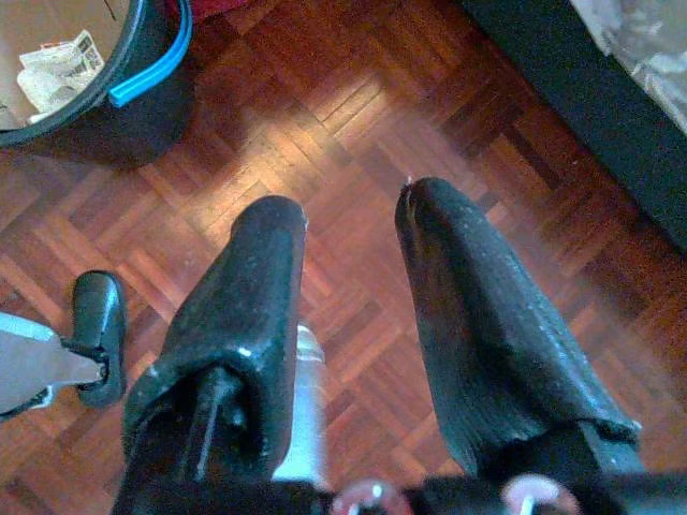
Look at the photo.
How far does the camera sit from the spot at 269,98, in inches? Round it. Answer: about 26 in
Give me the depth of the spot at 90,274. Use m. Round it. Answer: about 0.62 m
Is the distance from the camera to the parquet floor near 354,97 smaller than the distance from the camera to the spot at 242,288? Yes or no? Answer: no
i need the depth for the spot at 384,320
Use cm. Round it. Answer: about 69 cm
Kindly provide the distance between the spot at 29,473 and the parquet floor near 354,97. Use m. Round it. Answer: about 0.75 m
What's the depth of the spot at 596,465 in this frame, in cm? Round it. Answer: about 6 cm
